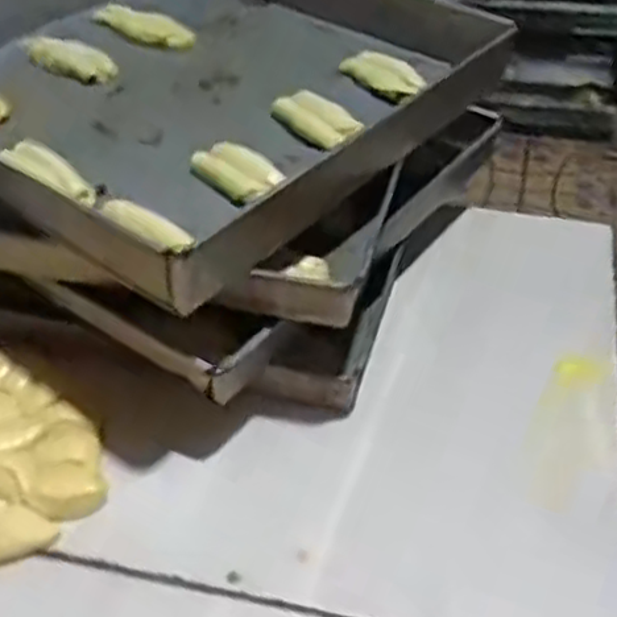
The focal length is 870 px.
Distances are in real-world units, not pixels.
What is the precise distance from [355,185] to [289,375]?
0.558 ft

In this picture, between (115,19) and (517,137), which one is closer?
(115,19)

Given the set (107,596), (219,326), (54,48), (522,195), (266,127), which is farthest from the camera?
(522,195)

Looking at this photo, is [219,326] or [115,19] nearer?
[219,326]

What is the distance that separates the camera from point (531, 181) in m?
2.63

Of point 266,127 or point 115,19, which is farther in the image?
point 115,19

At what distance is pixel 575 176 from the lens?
8.590 ft

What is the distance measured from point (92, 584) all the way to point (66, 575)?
0.02 m

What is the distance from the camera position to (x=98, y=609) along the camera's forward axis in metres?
0.59

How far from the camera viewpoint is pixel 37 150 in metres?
0.71

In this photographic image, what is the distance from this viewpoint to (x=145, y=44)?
94.7 cm

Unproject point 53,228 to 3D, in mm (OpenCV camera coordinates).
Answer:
(-192, -60, 649)

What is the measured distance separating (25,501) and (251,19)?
59.2cm

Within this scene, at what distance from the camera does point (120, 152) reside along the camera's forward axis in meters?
0.79

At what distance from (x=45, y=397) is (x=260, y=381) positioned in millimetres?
177

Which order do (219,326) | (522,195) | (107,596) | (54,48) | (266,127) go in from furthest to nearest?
(522,195) > (54,48) > (266,127) > (219,326) > (107,596)

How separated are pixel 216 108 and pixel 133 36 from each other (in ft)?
0.66

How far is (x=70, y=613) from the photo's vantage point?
58.9 cm

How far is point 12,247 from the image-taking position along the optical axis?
68.3cm

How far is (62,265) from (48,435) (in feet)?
0.45

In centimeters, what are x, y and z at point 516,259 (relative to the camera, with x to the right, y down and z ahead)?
(21.3, -5.1, 89.7)

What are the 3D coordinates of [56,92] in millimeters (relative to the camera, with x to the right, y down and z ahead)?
(-230, -196, 784)

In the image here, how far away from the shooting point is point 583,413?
0.73 m
